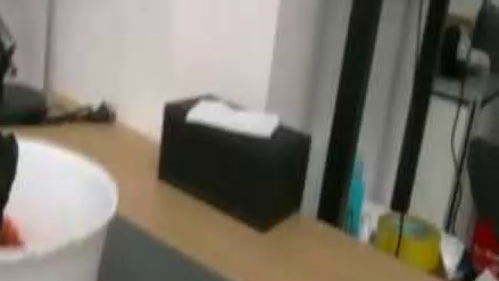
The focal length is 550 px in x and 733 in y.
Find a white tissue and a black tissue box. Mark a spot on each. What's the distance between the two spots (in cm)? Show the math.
White tissue: pixel (215, 114), depth ≈ 84.0 cm
Black tissue box: pixel (246, 176), depth ≈ 79.0 cm
Offset across the image ≈ 8.2 cm
Depth offset = 84.0 − 79.0 = 5.0 cm
Straight-line distance = √(offset across the image² + depth offset²) = √(8.2² + 5.0²) = 9.6 cm
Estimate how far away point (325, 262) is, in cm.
74.5
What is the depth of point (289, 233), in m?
0.801
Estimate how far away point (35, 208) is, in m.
0.637
